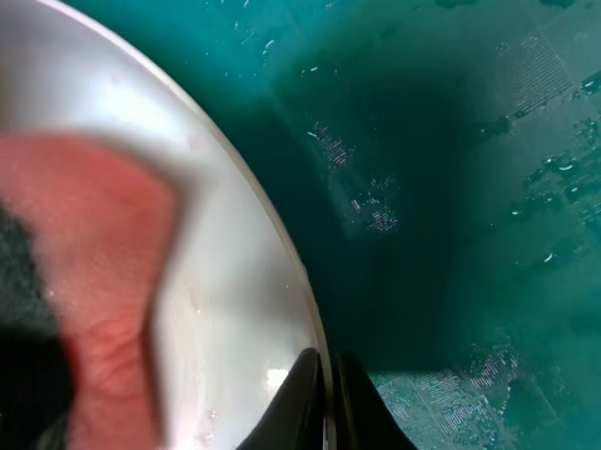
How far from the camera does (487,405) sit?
0.09m

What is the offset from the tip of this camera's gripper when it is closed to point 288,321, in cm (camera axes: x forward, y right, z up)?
(0.3, -0.9, 1.1)

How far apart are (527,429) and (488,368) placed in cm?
1.8

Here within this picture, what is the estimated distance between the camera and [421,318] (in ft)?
0.29

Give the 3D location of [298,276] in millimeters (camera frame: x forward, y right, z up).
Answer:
(95, 0, -12)

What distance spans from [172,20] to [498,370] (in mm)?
106

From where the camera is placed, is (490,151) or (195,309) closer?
(490,151)

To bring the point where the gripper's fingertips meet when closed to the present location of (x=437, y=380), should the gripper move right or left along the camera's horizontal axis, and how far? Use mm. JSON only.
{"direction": "right", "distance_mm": 26}

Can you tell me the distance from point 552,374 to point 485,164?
0.159 ft

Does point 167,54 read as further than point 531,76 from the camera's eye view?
Yes

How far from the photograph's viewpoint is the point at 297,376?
7.7 cm

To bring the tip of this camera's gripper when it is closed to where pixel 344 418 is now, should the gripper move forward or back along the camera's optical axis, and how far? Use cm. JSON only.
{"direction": "back", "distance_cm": 3.1}

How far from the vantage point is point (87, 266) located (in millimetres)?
113

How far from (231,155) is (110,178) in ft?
0.11

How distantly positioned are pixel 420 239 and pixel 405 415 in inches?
1.77

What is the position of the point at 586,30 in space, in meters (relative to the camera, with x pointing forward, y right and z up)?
(0.068, 0.050, 0.034)

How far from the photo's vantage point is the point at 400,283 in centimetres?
8.9

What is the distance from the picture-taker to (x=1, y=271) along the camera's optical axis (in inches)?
4.80

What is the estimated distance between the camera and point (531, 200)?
0.253 ft

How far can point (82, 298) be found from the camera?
0.379 feet

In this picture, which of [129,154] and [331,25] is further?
[129,154]

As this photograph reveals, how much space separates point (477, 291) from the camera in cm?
8.5

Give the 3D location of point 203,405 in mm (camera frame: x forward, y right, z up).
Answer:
(111, -26, -49)

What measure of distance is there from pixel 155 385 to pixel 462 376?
0.08m

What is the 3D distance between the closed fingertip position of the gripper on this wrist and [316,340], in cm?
0.8
